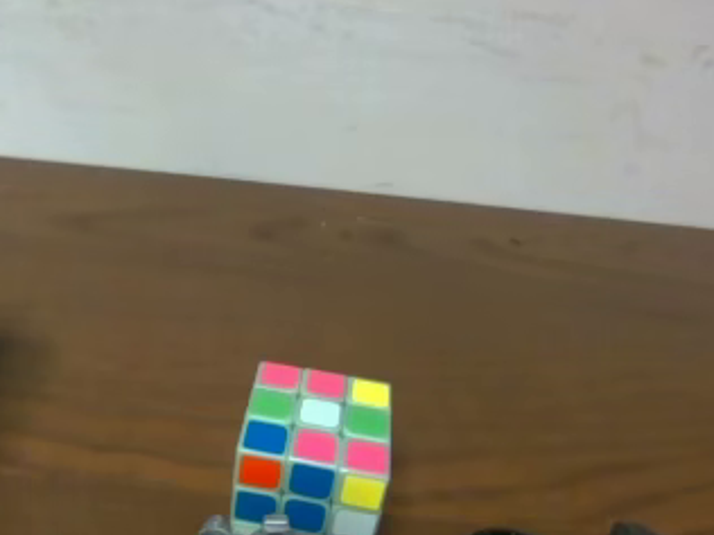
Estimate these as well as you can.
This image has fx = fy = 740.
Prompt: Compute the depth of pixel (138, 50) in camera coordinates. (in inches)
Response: 21.1 inches

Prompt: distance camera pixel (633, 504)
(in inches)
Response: 13.8 inches

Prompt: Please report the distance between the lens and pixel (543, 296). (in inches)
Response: 20.2 inches

